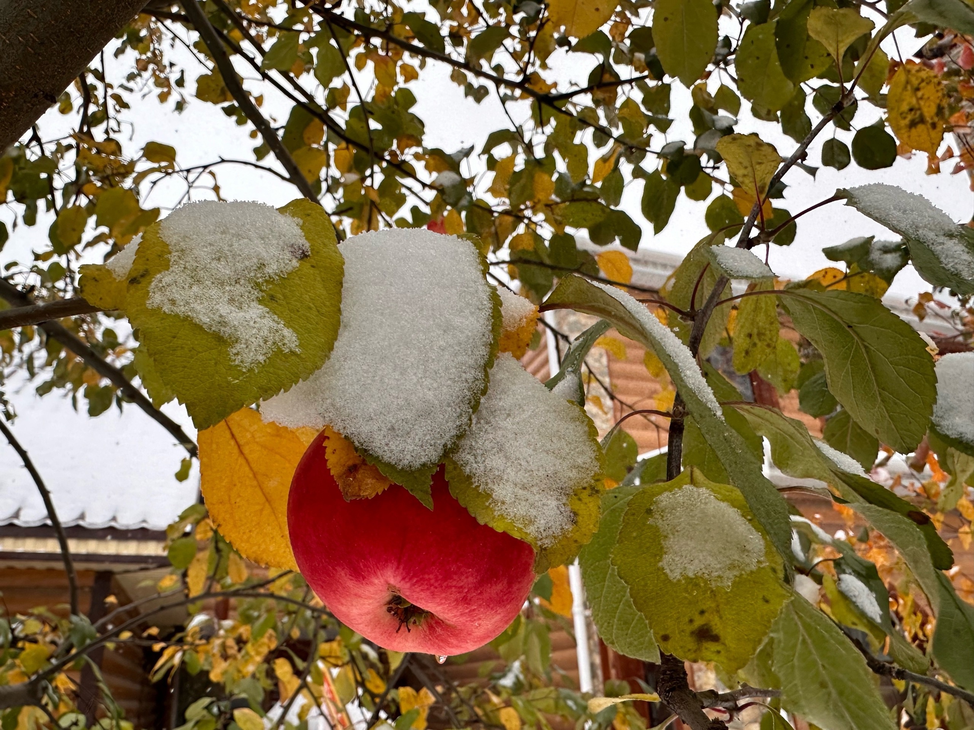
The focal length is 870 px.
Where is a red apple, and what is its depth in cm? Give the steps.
Location: (404, 562)
Endpoints: (287, 508), (515, 613)
Size in pixels = √((515 − 287)² + (613 − 508)²) = 251 px
True size ≈ 7.3 cm
Depth = focal length × true size / size in pixels = 870 × 7.3 / 251 = 25.3 cm
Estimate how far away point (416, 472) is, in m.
0.199
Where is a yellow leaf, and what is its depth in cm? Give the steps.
Location: (250, 484)
Endpoints: (242, 410), (260, 564)
Size in pixels = √((260 − 242)² + (564 − 410)²) = 155 px
True size ≈ 5.0 cm
Depth = focal length × true size / size in pixels = 870 × 5.0 / 155 = 28.1 cm
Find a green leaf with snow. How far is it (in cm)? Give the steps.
Location: (689, 392)
Endpoints: (573, 275), (789, 554)
Size in pixels = √((789 − 573)² + (554 − 275)²) = 353 px
True size ≈ 8.5 cm
Depth = focal length × true size / size in pixels = 870 × 8.5 / 353 = 20.9 cm
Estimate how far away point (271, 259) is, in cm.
19.9
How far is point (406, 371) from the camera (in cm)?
20.5
